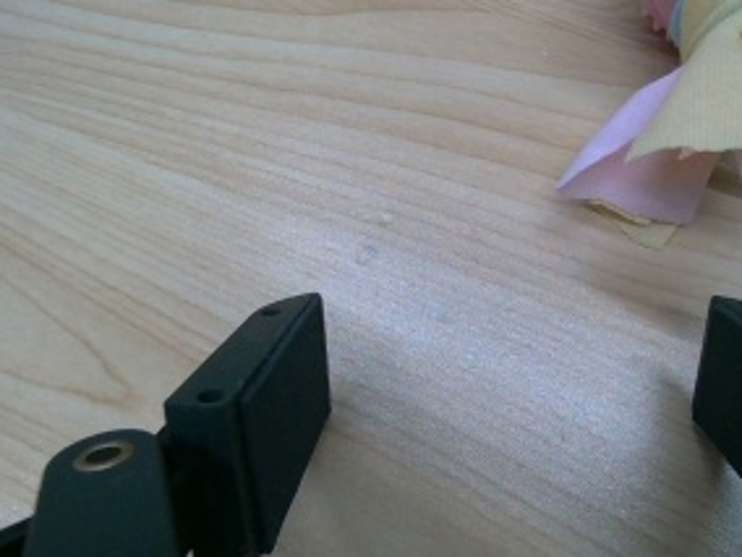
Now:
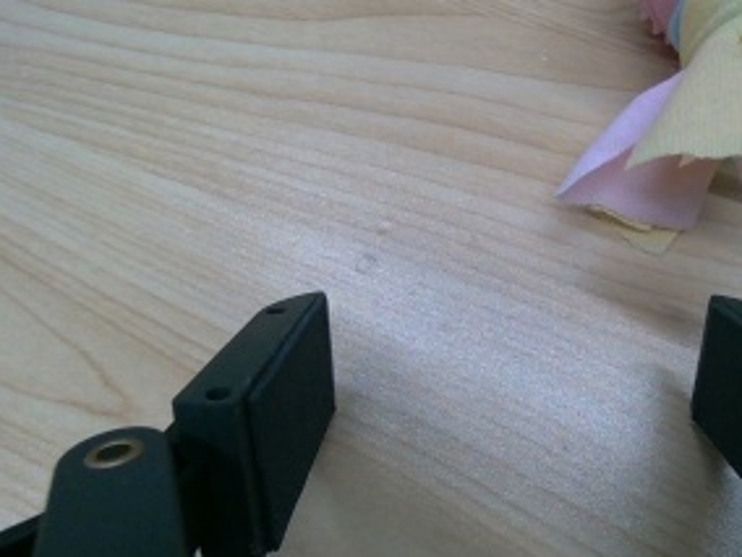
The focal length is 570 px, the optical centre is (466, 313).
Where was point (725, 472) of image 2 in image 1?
[724, 468]
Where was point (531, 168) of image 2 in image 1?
[531, 162]
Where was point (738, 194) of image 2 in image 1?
[736, 189]
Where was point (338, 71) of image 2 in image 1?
[340, 65]
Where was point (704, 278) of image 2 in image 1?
[702, 272]
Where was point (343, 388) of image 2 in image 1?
[343, 378]
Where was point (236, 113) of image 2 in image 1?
[238, 106]
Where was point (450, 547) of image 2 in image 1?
[448, 535]
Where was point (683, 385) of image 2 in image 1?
[680, 378]
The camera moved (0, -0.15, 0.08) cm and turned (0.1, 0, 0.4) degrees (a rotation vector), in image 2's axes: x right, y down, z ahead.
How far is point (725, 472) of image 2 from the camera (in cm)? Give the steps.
In image 1: (724, 468)
Lens distortion: small
With the camera's turn undone = (724, 468) rotated by (-0.1, 0, -0.4) degrees = (725, 467)
Parallax in y = 467 − 472 = -5 px, too small to triangulate
Depth by eye ≈ 9.9 cm
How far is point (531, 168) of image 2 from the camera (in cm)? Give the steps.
In image 1: (531, 162)
Lens distortion: small
With the camera's turn undone = (531, 162) rotated by (-0.1, 0, -0.4) degrees = (530, 163)
Parallax in y = 163 − 168 = -5 px, too small to triangulate
Depth by eye ≈ 13.3 cm
